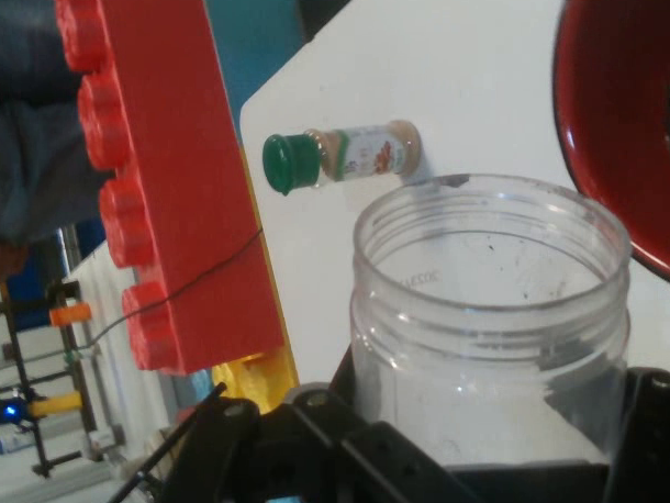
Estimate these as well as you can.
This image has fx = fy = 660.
Operator: What's the distance to the spice bottle at 343,155 from the camera position?
a. 0.169 m b. 0.644 m c. 0.413 m d. 0.264 m
Robot: c.
Operator: What's the range from the camera to point 427,147?
a. 0.122 m b. 0.285 m c. 0.434 m d. 0.187 m
Robot: c.
Operator: Which is further into the scene, point 232,269 or point 166,416?
a. point 232,269 b. point 166,416
Robot: b.
Operator: i need the depth for point 190,301
a. 1.280 m b. 0.898 m
Robot: b.
Operator: What's the z-distance of point 235,269 from the camera?
a. 0.930 m b. 1.460 m
Robot: a.
Operator: between point 36,91 and point 572,124 which is further from camera
a. point 572,124 b. point 36,91
Robot: b.
